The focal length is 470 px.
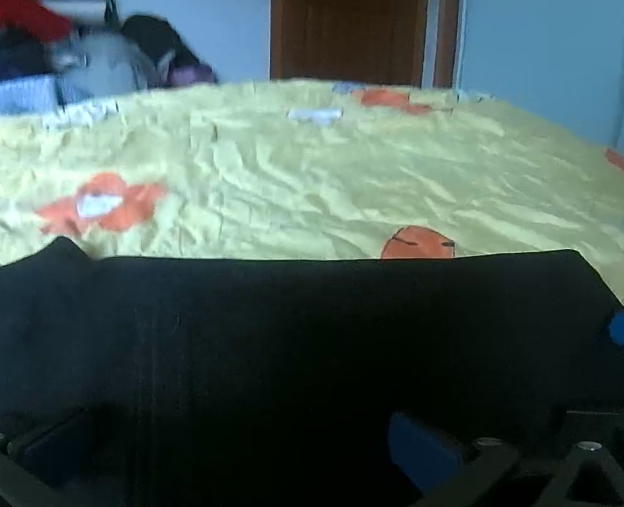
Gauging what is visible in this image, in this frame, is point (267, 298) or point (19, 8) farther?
point (19, 8)

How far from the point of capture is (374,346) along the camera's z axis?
0.581 ft

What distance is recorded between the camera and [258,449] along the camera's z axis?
0.137 metres

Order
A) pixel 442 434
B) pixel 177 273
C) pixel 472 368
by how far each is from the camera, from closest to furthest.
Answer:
pixel 442 434 → pixel 472 368 → pixel 177 273

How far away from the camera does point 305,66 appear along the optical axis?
2369 millimetres

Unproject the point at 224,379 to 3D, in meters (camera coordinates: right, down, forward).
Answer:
(-0.030, 0.044, 0.158)

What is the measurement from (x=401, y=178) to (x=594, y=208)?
0.576 ft

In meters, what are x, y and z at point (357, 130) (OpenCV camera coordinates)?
(0.047, -0.123, 0.454)

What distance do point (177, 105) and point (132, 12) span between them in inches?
75.91

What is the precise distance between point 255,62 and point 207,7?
39.5 centimetres

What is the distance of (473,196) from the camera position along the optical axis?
0.337 meters

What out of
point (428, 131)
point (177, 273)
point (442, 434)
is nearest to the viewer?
point (442, 434)

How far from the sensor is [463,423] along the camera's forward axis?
15.3 cm

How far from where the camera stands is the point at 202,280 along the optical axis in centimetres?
20.1

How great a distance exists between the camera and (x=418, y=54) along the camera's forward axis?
8.166ft

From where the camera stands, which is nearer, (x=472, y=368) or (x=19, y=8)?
(x=472, y=368)

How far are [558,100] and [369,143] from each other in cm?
86.3

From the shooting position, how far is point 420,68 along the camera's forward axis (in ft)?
8.232

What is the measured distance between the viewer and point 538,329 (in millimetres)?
195

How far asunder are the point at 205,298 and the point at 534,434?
0.143 metres

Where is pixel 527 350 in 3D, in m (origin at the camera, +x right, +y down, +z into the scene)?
(0.095, 0.039, 0.184)

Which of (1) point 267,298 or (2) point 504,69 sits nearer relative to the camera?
(1) point 267,298

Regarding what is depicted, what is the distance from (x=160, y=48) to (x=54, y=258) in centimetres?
210.2
